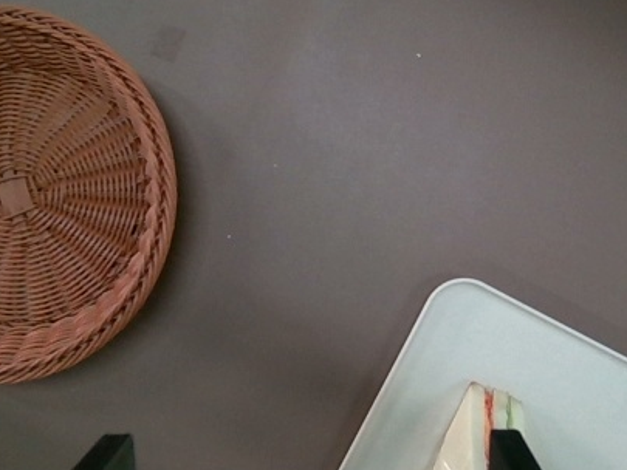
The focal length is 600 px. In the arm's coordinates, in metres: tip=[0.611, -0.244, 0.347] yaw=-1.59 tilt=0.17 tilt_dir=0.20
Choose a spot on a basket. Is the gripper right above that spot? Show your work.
Basket: at (16, 177)
Spot straight below the gripper: (351, 282)
Gap right in the image ~ -0.282 m
Gap up in the image ~ 0.091 m
Image right, in the arm's axes = (cos(yaw), sin(yaw)) = (cos(-1.59), sin(-1.59)) = (-0.019, -1.000)
Image up, in the arm's axes = (-sin(yaw), cos(yaw)) = (1.000, -0.019)
Move = gap right * image right + gap up * image up = -0.282 * (-0.019, -1.000) + 0.091 * (1.000, -0.019) = (0.096, 0.280) m
Target = tip + move = (0.611, -0.244) + (0.096, 0.280) = (0.707, 0.036) m
Distance to move = sqrt(0.096**2 + 0.280**2) = 0.296 m
Lined up (within 0.02 m)? 0.296 >= 0.02, so no
